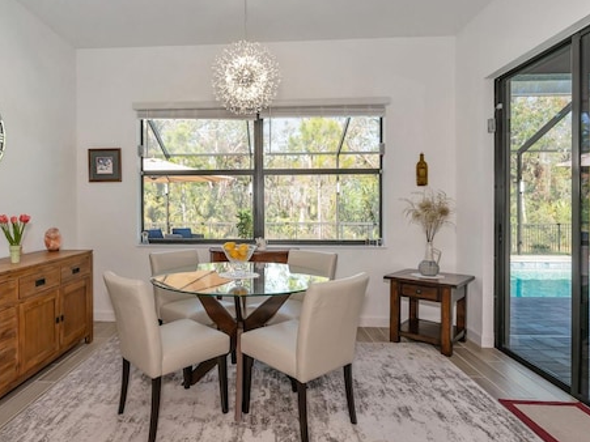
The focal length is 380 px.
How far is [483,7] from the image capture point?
359 cm

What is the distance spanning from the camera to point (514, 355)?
11.3ft

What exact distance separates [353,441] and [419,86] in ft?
11.3

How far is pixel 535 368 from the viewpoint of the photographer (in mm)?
3186

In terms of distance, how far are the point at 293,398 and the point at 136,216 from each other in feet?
8.64

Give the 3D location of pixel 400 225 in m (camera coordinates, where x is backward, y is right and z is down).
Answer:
(-4.19, 1.08, 0.05)

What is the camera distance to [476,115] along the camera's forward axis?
379 cm

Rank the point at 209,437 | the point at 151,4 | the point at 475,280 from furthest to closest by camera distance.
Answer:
the point at 475,280, the point at 151,4, the point at 209,437

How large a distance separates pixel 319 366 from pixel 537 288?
214 cm

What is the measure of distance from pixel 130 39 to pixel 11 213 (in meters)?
2.14

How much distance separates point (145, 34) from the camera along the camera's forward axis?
146 inches

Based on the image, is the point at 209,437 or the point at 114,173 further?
the point at 114,173

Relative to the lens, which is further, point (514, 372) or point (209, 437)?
point (514, 372)

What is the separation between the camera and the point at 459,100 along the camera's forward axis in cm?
408

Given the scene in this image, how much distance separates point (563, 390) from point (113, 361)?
330cm

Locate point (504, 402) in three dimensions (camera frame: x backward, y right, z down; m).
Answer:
(-2.67, 1.33, 1.17)

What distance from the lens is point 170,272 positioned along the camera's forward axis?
2753 mm

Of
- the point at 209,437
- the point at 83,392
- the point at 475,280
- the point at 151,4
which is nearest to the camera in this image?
the point at 209,437

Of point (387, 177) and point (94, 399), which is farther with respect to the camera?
point (387, 177)

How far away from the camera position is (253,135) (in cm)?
422

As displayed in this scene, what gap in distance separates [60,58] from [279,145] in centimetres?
245

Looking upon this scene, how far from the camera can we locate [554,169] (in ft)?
10.1

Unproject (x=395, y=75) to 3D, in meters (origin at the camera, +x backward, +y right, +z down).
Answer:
(-4.14, 1.02, -1.52)
